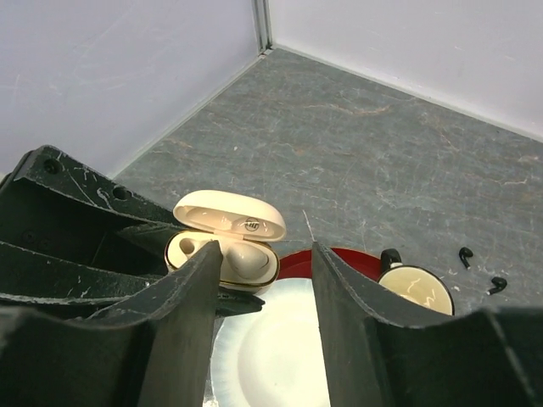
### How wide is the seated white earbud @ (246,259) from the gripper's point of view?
1.4 centimetres

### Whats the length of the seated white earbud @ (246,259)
2.0 centimetres

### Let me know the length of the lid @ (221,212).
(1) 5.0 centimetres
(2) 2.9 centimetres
1

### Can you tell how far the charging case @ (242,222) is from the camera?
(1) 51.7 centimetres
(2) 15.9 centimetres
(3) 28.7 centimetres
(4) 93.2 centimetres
2

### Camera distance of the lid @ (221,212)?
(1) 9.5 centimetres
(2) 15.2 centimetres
2

